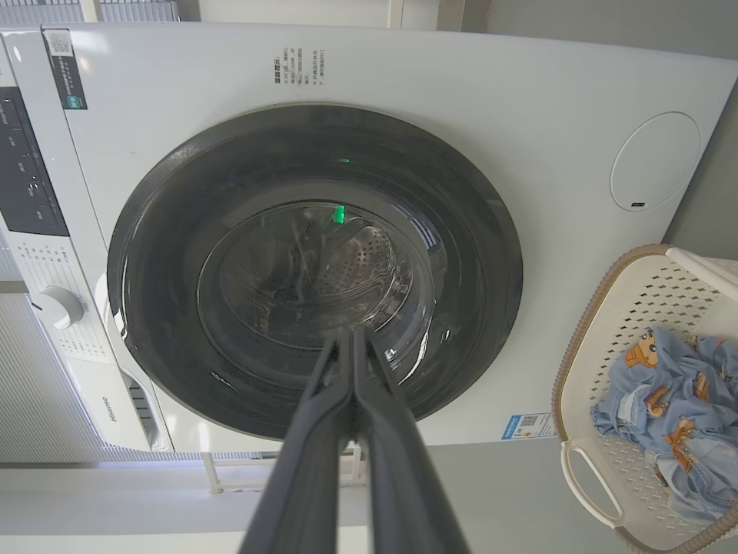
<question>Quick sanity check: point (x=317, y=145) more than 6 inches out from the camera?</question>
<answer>Yes.</answer>
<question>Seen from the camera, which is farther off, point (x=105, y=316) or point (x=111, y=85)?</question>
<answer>Point (x=105, y=316).</answer>
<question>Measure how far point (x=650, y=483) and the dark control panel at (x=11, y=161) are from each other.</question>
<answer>29 inches.</answer>
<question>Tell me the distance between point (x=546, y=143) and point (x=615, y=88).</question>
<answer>3 inches.</answer>
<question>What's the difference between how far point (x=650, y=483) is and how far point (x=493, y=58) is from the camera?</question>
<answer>3 inches.</answer>
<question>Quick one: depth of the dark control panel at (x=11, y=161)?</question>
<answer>13 inches.</answer>
